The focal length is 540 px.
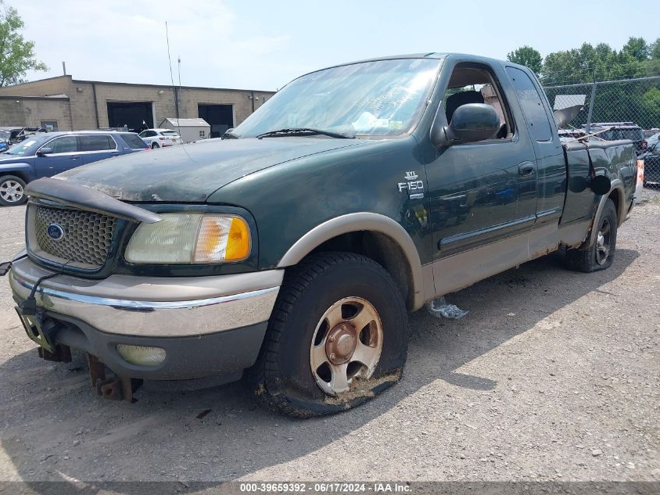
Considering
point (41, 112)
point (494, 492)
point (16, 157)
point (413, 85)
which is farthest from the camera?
point (41, 112)

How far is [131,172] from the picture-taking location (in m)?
2.66

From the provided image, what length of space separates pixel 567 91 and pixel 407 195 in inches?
585

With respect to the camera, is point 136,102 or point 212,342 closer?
point 212,342

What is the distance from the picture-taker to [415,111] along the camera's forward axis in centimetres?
325

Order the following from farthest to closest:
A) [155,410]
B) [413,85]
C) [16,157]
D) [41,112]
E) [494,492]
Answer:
[41,112], [16,157], [413,85], [155,410], [494,492]

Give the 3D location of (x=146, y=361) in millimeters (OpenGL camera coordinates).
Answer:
(-792, -493, -2318)

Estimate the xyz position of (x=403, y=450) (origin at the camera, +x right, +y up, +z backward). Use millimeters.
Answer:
(338, -941, -2485)

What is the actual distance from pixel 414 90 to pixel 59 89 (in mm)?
44104

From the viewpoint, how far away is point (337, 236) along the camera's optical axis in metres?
2.86

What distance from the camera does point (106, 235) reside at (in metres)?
2.37

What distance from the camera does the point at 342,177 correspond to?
269cm

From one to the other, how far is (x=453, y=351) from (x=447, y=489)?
57.8 inches

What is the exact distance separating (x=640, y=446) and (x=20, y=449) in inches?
114

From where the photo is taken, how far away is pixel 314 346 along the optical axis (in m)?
2.66

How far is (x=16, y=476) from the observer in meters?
2.29

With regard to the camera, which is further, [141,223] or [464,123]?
[464,123]

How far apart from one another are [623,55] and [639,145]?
65086mm

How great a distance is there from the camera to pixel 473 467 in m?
2.37

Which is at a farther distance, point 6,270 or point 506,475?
point 6,270

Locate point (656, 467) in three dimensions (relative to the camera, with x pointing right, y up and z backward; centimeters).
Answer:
(143, -96, -235)

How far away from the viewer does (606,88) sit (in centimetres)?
1454

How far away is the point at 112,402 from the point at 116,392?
1.44 feet
